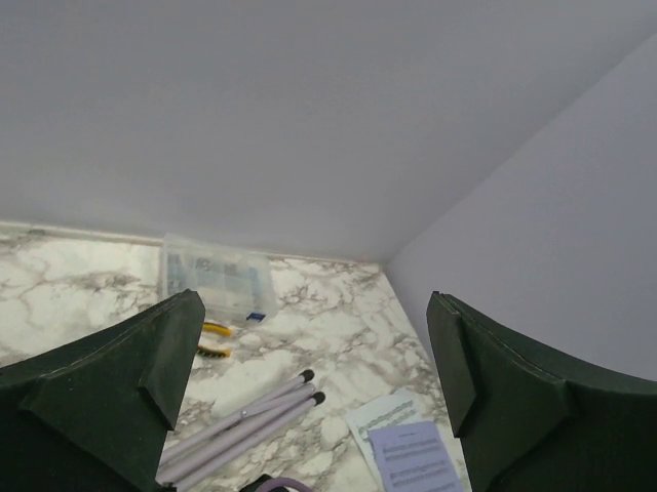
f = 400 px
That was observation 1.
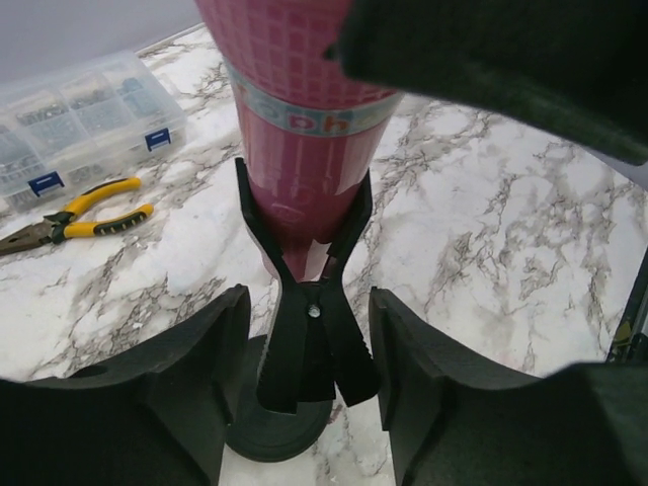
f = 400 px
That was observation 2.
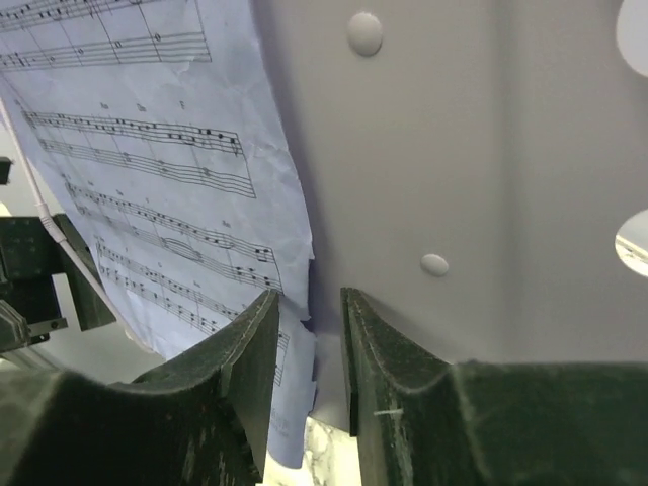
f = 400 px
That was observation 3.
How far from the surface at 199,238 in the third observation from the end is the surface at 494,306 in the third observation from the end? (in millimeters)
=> 675 mm
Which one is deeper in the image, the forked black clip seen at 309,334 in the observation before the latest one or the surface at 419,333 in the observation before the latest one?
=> the forked black clip seen at 309,334 in the observation before the latest one
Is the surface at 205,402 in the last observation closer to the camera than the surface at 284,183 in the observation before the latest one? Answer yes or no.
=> yes
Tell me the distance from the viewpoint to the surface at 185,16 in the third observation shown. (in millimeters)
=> 103 mm
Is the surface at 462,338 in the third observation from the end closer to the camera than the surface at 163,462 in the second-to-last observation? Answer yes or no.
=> no
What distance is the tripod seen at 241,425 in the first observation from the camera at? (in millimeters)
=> 590 mm
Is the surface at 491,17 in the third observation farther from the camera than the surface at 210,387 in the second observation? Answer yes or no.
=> no
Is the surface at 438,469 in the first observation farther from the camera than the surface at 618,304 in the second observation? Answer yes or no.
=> yes
